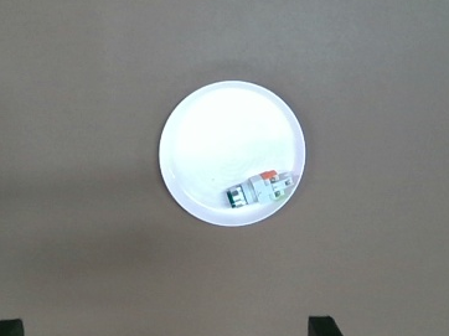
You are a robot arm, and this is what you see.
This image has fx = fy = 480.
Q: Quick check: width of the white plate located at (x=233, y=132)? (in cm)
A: Roughly 18.5 centimeters.
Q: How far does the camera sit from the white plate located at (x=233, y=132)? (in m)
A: Roughly 0.619 meters.
